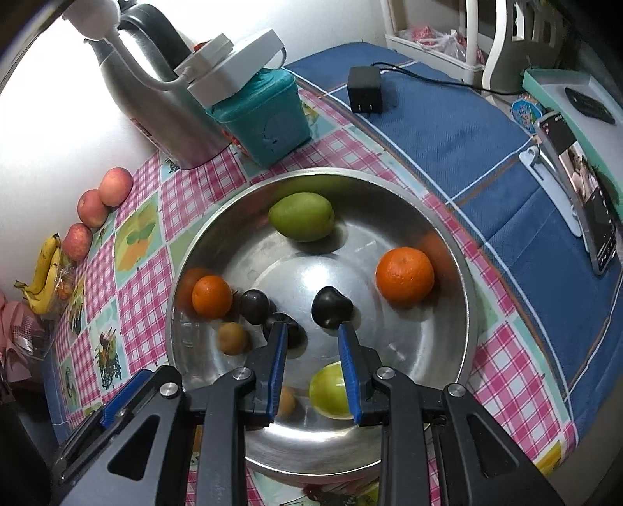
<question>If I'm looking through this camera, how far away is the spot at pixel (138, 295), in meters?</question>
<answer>0.242 meters</answer>
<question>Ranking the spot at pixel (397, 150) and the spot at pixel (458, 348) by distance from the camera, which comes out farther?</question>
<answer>the spot at pixel (397, 150)</answer>
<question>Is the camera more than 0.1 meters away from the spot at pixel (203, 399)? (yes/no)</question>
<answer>no</answer>
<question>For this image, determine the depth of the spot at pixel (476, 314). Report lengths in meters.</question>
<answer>0.118 meters</answer>
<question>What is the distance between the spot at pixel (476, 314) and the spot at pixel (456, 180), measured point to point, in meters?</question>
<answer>0.129 meters</answer>
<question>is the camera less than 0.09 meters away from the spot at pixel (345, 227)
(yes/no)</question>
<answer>no</answer>
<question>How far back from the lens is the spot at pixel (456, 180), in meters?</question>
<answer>0.179 meters</answer>
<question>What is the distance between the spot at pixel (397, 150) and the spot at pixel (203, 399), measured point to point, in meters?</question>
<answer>0.246 meters</answer>
